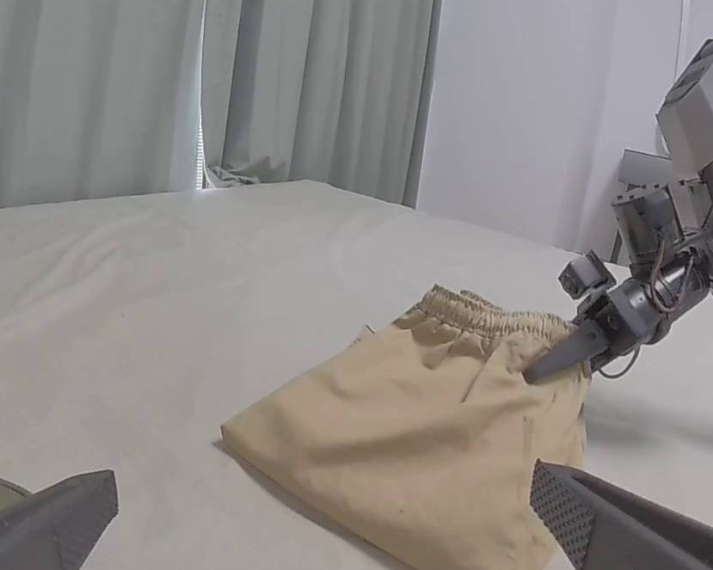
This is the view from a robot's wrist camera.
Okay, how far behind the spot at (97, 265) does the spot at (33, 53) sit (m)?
0.2 m
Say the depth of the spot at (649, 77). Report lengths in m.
2.1 m
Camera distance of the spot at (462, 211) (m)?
2.3 m
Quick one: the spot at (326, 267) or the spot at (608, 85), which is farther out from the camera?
The spot at (608, 85)
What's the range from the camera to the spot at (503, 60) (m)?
2.0 m
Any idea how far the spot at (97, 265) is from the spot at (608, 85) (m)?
2.7 m
